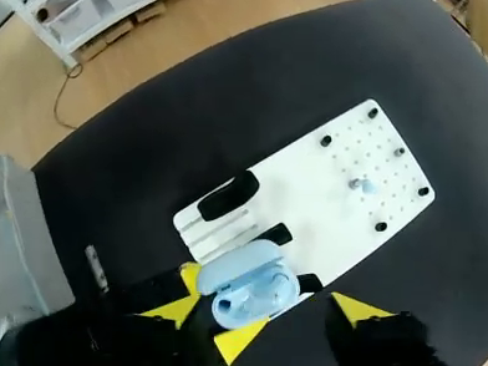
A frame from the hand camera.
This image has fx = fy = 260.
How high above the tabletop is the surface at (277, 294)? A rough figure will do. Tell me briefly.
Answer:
Its height is 161 mm.
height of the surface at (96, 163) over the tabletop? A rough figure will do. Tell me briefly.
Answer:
Its height is 0 mm.
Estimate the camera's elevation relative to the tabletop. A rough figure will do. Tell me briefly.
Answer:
The camera is at 295 mm.
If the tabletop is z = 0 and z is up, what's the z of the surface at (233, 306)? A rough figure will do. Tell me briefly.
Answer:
Its height is 154 mm.
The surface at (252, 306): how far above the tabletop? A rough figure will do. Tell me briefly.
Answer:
Its height is 156 mm.
